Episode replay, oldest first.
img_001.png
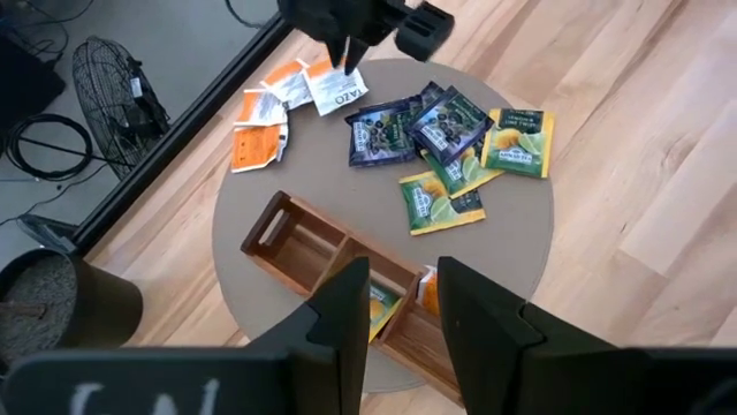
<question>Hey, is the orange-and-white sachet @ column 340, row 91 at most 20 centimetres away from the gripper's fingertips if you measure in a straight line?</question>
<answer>no</answer>
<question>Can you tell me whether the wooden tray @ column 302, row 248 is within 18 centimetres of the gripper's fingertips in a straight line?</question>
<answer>no</answer>
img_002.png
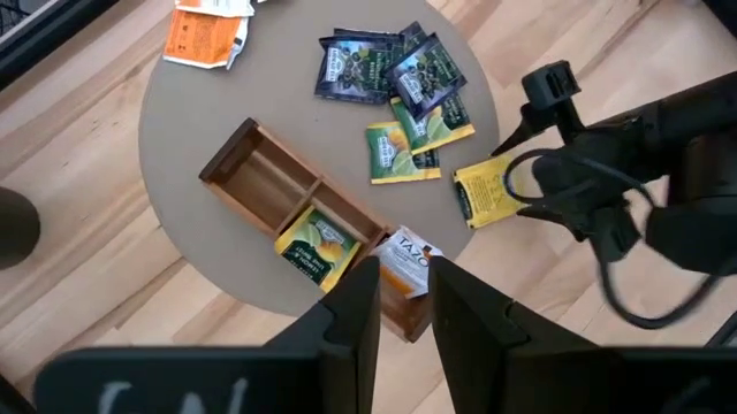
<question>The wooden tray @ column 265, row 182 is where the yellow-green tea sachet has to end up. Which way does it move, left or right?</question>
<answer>left</answer>
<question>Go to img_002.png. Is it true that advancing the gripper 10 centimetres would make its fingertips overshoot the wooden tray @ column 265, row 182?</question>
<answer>no</answer>
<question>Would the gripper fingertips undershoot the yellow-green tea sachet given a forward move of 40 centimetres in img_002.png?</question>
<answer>no</answer>
